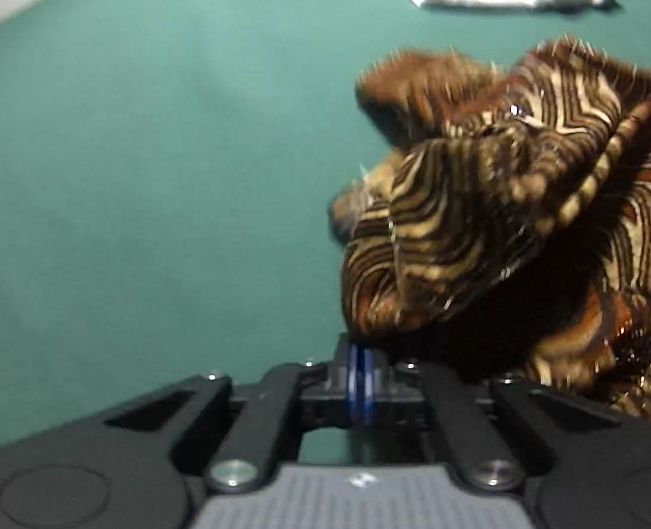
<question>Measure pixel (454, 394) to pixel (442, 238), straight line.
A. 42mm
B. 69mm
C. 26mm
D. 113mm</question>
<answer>A.</answer>
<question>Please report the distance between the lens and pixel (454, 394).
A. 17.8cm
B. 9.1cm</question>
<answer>B.</answer>
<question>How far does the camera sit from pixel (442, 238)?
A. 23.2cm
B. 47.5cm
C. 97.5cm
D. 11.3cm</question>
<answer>D.</answer>
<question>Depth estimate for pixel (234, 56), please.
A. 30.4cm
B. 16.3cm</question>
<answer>A.</answer>
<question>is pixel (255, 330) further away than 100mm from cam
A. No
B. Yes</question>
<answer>B.</answer>
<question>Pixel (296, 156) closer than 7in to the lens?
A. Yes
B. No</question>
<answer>B.</answer>
